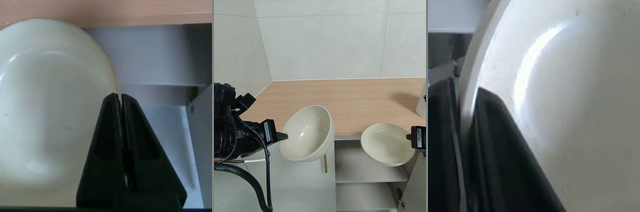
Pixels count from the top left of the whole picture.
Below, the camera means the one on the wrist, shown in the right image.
measured depth of point column 450, row 4 (centimetres)	65
measured depth of point column 527, row 23 (centimetres)	16
measured depth of point column 546, row 150 (centimetres)	18
measured depth of point column 430, row 39 (centimetres)	92
measured depth of point column 550, row 31 (centimetres)	17
